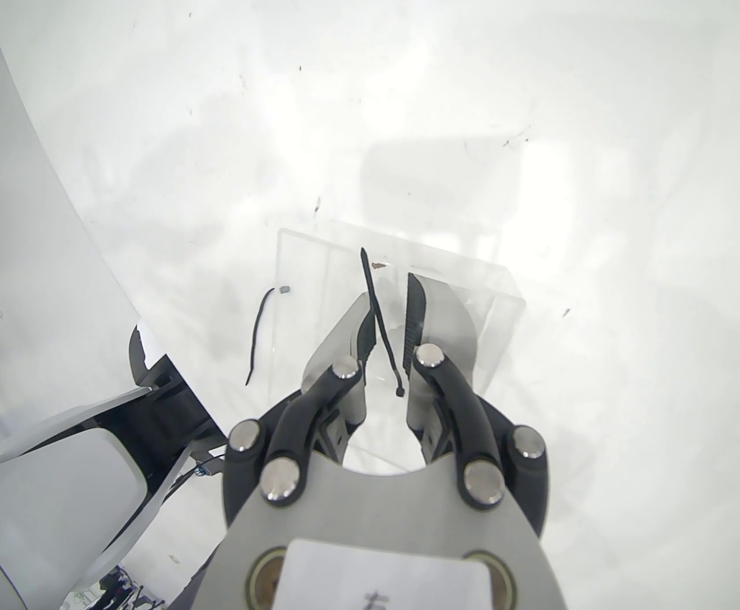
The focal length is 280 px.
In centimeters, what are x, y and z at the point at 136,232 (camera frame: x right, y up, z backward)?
(-18.3, 4.4, -19.1)

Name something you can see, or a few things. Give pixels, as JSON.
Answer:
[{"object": "clear plastic block", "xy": [498, 300]}]

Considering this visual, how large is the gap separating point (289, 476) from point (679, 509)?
0.692ft

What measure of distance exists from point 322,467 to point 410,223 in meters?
0.106

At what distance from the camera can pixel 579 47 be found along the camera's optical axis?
95 mm

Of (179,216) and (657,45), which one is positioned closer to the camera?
(657,45)

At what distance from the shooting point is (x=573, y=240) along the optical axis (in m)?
0.115

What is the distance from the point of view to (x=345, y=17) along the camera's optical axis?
4.52 inches

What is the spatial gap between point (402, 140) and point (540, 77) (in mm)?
56

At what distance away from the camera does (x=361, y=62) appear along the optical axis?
0.389 ft

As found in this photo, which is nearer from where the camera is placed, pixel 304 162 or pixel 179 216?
pixel 304 162

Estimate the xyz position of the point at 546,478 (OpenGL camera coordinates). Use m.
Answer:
(0.038, -0.043, -0.063)

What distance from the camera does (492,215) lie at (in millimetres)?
122

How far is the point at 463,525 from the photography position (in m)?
0.052

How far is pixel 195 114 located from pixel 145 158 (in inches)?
2.18

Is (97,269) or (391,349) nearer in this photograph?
(391,349)

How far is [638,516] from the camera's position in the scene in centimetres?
14.2

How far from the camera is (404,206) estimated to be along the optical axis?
0.431ft
